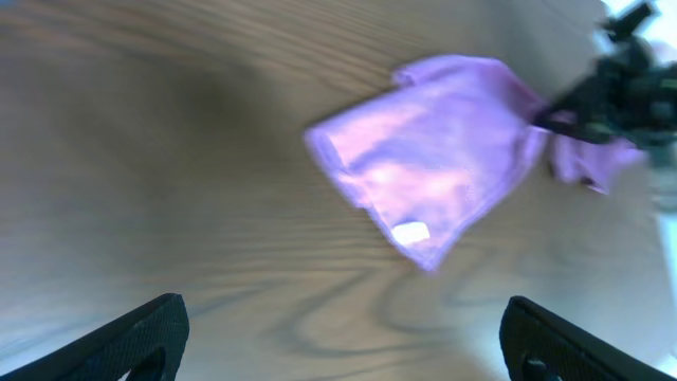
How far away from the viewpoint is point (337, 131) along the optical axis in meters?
0.33

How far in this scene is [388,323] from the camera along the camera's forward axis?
1.081 feet

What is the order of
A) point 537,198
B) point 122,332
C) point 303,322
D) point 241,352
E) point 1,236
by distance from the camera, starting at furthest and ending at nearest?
1. point 537,198
2. point 303,322
3. point 241,352
4. point 1,236
5. point 122,332

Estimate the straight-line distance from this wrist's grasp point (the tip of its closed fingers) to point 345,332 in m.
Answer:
0.23

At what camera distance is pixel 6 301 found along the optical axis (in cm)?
19.5

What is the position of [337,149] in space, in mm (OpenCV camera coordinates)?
(-3, -39, 324)

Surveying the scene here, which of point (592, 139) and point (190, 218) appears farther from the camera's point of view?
point (592, 139)

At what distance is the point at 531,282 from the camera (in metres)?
0.46

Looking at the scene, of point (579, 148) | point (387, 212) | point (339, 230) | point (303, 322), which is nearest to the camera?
point (303, 322)

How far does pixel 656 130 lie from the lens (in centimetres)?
31.8

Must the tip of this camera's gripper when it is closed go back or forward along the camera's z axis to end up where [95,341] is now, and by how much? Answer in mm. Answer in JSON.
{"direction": "back", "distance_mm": 29}

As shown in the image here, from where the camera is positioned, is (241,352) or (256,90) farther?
(256,90)

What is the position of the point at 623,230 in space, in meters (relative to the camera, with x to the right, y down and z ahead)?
(0.532, 0.073, 0.639)

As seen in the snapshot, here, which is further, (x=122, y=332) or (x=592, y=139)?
(x=592, y=139)

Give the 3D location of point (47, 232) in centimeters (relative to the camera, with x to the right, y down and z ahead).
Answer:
(-18.1, 2.5, 20.9)

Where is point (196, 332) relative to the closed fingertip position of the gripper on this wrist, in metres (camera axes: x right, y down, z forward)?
(-0.102, 0.067, 0.147)

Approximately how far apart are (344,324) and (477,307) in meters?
0.18

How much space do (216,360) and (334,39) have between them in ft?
1.02

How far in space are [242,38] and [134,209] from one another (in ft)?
0.56

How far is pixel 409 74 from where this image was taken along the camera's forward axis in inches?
15.47

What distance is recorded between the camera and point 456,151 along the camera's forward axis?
40.7cm

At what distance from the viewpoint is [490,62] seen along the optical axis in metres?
0.44

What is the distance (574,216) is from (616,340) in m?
0.21

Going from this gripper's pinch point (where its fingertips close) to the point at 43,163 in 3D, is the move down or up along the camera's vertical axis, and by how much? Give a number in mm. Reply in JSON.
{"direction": "up", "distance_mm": 51}

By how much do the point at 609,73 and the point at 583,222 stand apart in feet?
1.05

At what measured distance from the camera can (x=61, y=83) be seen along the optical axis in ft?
0.74

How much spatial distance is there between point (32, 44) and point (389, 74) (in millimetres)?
308
